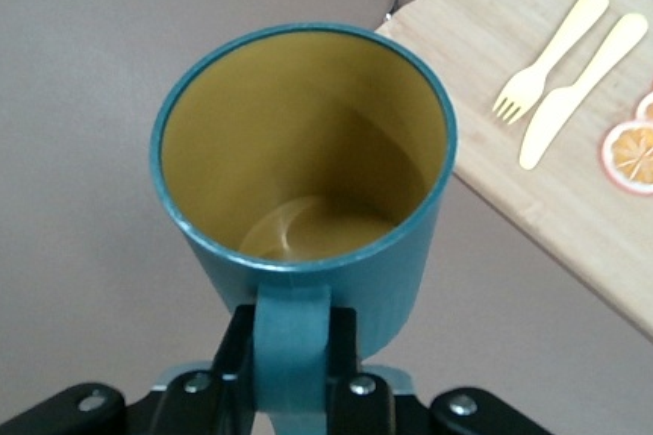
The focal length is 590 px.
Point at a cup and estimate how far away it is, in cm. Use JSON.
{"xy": [303, 147], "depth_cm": 21.6}
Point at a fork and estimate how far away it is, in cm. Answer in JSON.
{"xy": [523, 90], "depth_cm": 45.5}
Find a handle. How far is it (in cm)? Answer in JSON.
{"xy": [593, 3], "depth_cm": 48.8}
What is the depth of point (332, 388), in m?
0.120
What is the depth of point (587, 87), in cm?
45.9
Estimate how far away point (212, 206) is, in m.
0.200
